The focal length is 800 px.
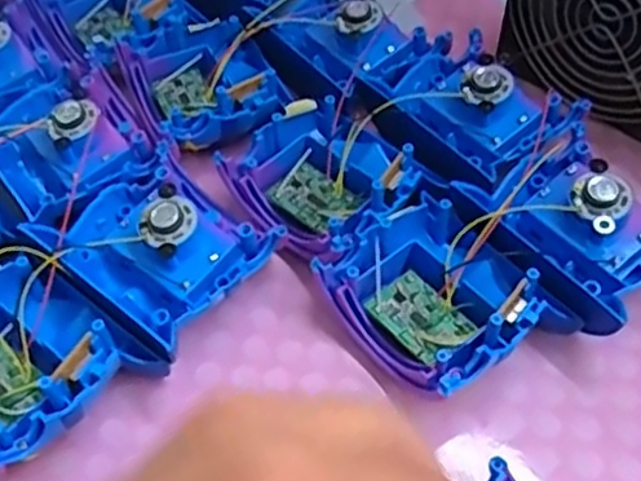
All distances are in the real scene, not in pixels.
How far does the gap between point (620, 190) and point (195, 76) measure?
23.2 cm

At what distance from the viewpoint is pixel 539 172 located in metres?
0.393

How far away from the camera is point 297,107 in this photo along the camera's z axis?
16.03 inches

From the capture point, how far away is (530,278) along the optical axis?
0.337 meters

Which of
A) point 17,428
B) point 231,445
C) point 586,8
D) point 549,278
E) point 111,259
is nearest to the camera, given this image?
point 231,445

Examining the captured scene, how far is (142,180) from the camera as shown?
391 mm

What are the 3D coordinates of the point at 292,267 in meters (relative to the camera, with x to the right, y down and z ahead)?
(-0.013, 0.013, 0.386)

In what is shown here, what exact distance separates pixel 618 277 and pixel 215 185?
210 mm

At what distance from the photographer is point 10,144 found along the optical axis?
41.0cm

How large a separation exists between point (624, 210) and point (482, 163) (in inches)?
3.00

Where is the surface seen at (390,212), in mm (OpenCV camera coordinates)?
(32, -13, 368)

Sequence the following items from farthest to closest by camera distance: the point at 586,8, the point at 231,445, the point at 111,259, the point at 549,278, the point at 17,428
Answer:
the point at 586,8
the point at 111,259
the point at 549,278
the point at 17,428
the point at 231,445

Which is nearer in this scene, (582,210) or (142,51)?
(582,210)

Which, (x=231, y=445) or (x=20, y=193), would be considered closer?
(x=231, y=445)

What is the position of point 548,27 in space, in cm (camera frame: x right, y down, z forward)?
(12.3, -11.4, 43.5)

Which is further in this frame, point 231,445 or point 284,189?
point 284,189

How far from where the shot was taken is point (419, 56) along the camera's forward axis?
452mm

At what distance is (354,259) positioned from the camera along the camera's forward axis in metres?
0.356

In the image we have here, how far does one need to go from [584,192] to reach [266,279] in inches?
5.93

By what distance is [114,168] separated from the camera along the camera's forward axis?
1.274ft

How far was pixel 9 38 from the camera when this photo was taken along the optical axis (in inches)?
17.24

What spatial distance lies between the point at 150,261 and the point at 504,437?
171 mm
